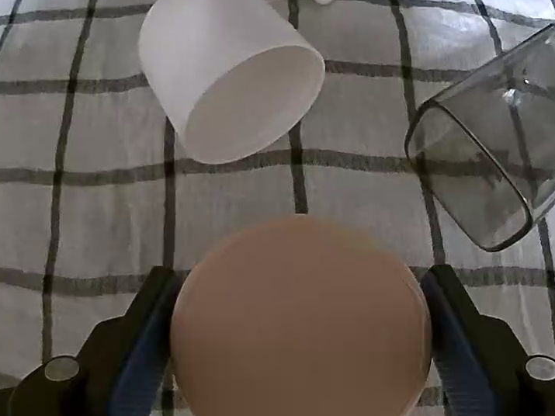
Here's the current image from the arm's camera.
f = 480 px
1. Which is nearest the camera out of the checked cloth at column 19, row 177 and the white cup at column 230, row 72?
the white cup
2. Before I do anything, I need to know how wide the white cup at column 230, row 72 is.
0.060 m
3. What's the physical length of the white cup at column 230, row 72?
0.085 m
